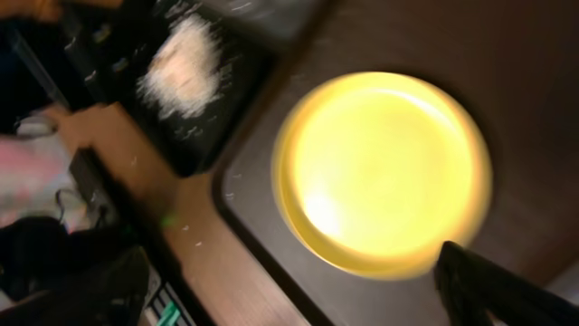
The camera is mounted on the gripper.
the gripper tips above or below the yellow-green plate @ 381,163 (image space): below
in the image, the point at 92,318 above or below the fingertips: below
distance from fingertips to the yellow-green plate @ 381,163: 8 inches
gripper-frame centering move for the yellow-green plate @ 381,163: right 4 inches, then down 2 inches
